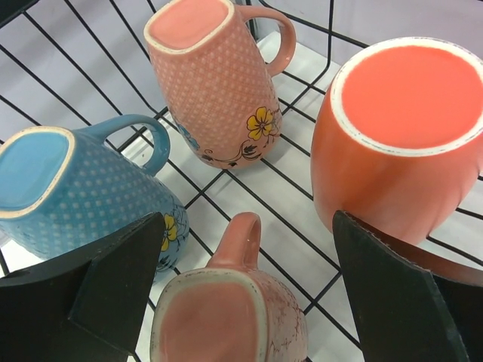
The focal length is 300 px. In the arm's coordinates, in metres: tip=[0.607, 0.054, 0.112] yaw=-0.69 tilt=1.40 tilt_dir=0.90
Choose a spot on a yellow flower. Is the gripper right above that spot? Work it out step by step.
Yellow flower: pixel (260, 124)
Going straight down, the gripper lands at: (248, 221)
Gap right in the picture: about 0.005 m
Gap up in the picture: about 0.080 m
Picture right, in the arm's axes = (cos(yaw), sin(yaw)) = (cos(-0.69), sin(-0.69)) = (0.771, -0.637)
Picture up, in the arm's axes = (-sin(yaw), cos(yaw)) = (0.637, 0.771)
Move = gap right * picture right + gap up * picture up = 0.005 * (0.771, -0.637) + 0.080 * (0.637, 0.771) = (0.055, 0.058) m
Target = tip + move = (0.607, 0.054) + (0.055, 0.058) = (0.662, 0.112) m
Length of the move = sqrt(0.055^2 + 0.058^2) = 0.080 m
Lined up (within 0.02 m)? 0.080 >= 0.02, so no
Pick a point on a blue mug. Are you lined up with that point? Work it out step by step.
Blue mug: pixel (83, 188)
Going straight down, the gripper lands at: (248, 221)
Gap right in the picture: about -0.074 m
Gap up in the picture: about 0.009 m
Picture right, in the arm's axes = (cos(yaw), sin(yaw)) = (cos(-0.69), sin(-0.69)) = (0.771, -0.637)
Picture up, in the arm's axes = (-sin(yaw), cos(yaw)) = (0.637, 0.771)
Move = gap right * picture right + gap up * picture up = -0.074 * (0.771, -0.637) + 0.009 * (0.637, 0.771) = (-0.051, 0.054) m
Target = tip + move = (0.607, 0.054) + (-0.051, 0.054) = (0.556, 0.108) m
Length of the move = sqrt((-0.051)^2 + 0.054^2) = 0.074 m
Lined up (within 0.02 m)? 0.074 >= 0.02, so no
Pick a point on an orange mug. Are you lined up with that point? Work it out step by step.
Orange mug: pixel (392, 143)
Going straight down, the gripper lands at: (248, 221)
Gap right in the picture: about 0.059 m
Gap up in the picture: about 0.004 m
Picture right, in the arm's axes = (cos(yaw), sin(yaw)) = (cos(-0.69), sin(-0.69)) = (0.771, -0.637)
Picture up, in the arm's axes = (-sin(yaw), cos(yaw)) = (0.637, 0.771)
Move = gap right * picture right + gap up * picture up = 0.059 * (0.771, -0.637) + 0.004 * (0.637, 0.771) = (0.048, -0.034) m
Target = tip + move = (0.607, 0.054) + (0.048, -0.034) = (0.655, 0.020) m
Length of the move = sqrt(0.048^2 + (-0.034)^2) = 0.059 m
Lined up (within 0.02 m)? 0.059 >= 0.02, so no
